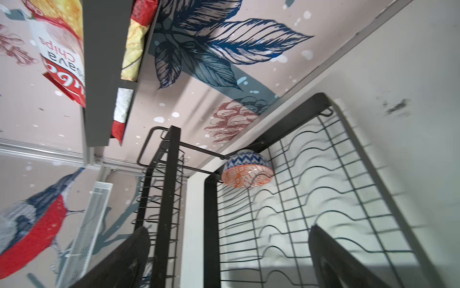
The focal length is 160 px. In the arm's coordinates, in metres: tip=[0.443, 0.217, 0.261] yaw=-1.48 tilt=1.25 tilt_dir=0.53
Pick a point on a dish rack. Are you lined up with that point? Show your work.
Dish rack: pixel (326, 189)
Spot straight below the gripper: (368, 242)
Error right in the picture ≈ -0.025 m
Error up in the picture ≈ 0.072 m
Picture right, in the arm's axes = (cos(yaw), sin(yaw)) = (cos(-1.48), sin(-1.48)) = (0.091, -0.996)
Picture up, in the arm's axes = (-sin(yaw), cos(yaw)) = (0.996, 0.091)
Move = error right * picture right + error up * picture up = -0.025 * (0.091, -0.996) + 0.072 * (0.996, 0.091) = (0.069, 0.031) m
New position = tip + move = (0.443, 0.217) + (0.069, 0.031) = (0.512, 0.248) m
Length of the move = sqrt(0.069^2 + 0.031^2) = 0.076 m
Lined up (within 0.02 m)? 0.076 >= 0.02, so no
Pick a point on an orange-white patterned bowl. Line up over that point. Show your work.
Orange-white patterned bowl: pixel (248, 171)
Spot straight below the gripper: (368, 242)
Error right in the picture ≈ -0.182 m
Error up in the picture ≈ 0.149 m
Picture right, in the arm's axes = (cos(yaw), sin(yaw)) = (cos(-1.48), sin(-1.48)) = (0.091, -0.996)
Picture up, in the arm's axes = (-sin(yaw), cos(yaw)) = (0.996, 0.091)
Move = error right * picture right + error up * picture up = -0.182 * (0.091, -0.996) + 0.149 * (0.996, 0.091) = (0.132, 0.195) m
New position = tip + move = (0.443, 0.217) + (0.132, 0.195) = (0.575, 0.412) m
Length of the move = sqrt(0.132^2 + 0.195^2) = 0.235 m
Already lined up (within 0.02 m)? 0.235 >= 0.02, so no
